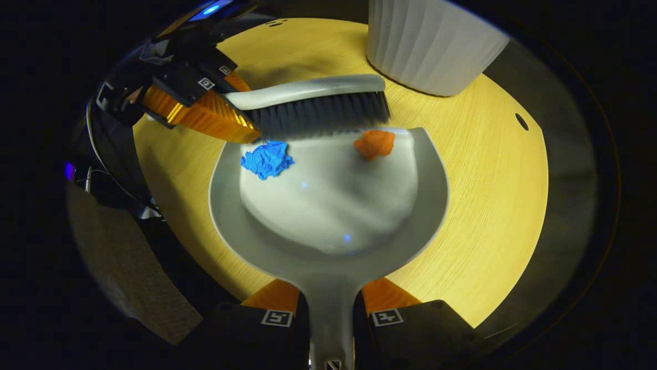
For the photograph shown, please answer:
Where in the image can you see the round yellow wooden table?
[488, 197]

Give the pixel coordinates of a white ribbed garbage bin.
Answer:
(426, 39)

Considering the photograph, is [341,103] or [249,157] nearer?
[341,103]

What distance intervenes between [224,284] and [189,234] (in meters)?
0.09

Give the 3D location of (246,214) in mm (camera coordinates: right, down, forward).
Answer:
(-81, 33, 160)

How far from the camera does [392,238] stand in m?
0.15

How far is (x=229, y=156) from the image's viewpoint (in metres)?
0.16

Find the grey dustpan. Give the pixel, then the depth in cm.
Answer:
[328,207], 16.7 cm

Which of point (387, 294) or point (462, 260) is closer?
point (387, 294)

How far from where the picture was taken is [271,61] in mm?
256

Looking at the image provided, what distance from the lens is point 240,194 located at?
16.9cm

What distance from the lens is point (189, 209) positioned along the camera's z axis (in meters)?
0.19

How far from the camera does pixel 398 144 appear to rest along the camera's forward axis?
0.17 m

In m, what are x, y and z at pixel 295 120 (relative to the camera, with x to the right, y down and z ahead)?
(-0.029, -0.065, 0.145)

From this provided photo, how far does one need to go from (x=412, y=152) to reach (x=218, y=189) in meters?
0.20

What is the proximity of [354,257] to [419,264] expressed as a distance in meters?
0.09

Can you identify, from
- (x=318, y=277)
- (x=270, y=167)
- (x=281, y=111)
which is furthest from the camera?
(x=270, y=167)

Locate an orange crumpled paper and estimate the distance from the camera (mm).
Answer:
[373, 143], 162 mm

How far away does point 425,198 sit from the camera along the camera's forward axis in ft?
0.48

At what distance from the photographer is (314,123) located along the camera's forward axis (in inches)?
5.89

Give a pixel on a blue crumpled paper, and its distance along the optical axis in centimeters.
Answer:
(267,159), 17.3 centimeters

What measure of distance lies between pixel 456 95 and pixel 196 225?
473 mm
